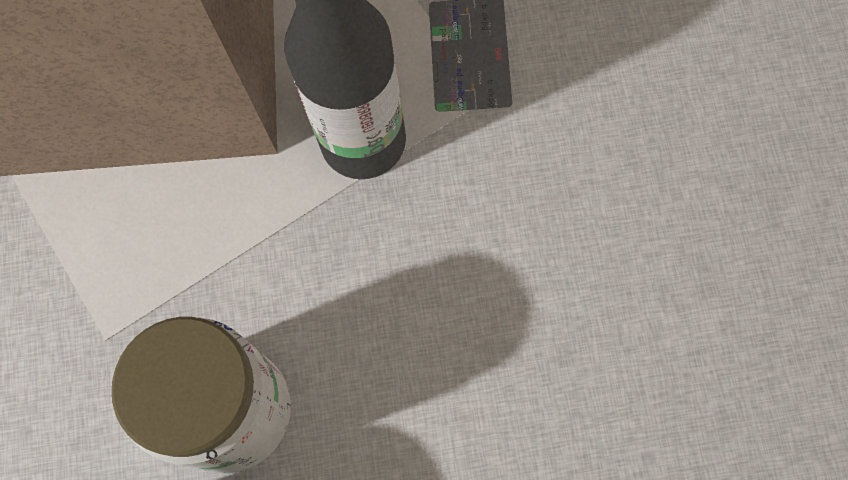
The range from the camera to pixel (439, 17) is 69.4 cm.
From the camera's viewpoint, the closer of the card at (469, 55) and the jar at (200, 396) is the jar.
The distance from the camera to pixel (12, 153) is 63.7 cm.
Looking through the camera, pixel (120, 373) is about 51.4 cm away.
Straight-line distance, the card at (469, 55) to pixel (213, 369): 30.0 cm.
